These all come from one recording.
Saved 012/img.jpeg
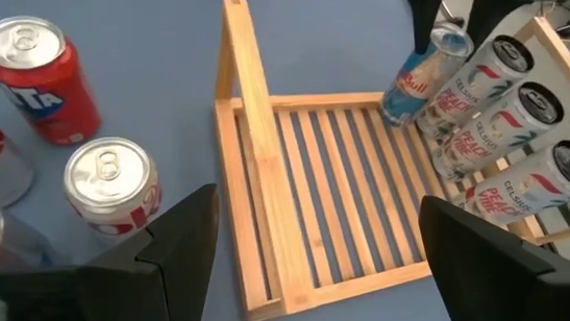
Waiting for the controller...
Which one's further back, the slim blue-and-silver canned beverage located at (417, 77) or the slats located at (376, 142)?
slats
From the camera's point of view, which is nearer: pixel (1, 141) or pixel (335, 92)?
pixel (1, 141)
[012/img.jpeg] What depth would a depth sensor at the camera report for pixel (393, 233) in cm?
40.9
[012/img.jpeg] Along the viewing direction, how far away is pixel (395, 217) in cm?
41.8
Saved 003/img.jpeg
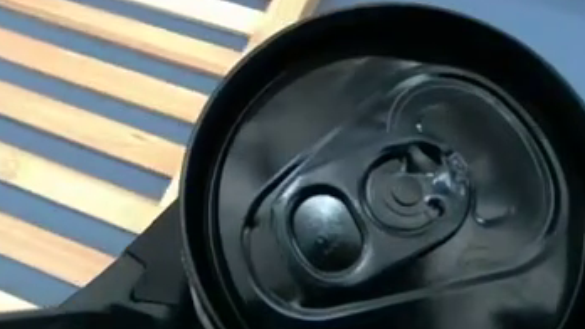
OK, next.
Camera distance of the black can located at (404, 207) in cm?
7.2
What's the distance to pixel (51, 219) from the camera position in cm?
23.6
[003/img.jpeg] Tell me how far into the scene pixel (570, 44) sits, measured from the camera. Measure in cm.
25.2
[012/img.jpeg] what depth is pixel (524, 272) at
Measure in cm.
6.5
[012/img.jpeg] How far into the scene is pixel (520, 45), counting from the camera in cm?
37.5
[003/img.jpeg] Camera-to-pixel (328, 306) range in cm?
7.2
